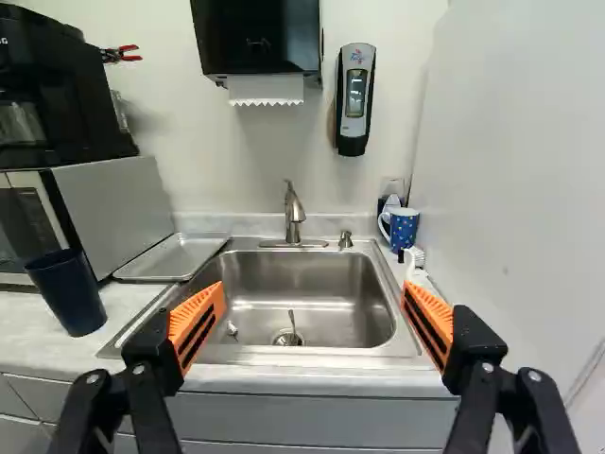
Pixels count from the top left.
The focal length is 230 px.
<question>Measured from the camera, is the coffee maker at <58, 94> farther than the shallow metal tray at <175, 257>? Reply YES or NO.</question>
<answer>NO</answer>
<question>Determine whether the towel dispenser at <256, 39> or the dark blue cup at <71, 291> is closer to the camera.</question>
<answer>The dark blue cup</answer>
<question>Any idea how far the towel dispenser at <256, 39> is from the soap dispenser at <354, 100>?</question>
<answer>30.2 cm</answer>
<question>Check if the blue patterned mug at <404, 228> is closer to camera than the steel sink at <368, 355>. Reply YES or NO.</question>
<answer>NO</answer>
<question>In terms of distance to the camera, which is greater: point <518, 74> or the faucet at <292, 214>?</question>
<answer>The faucet at <292, 214></answer>
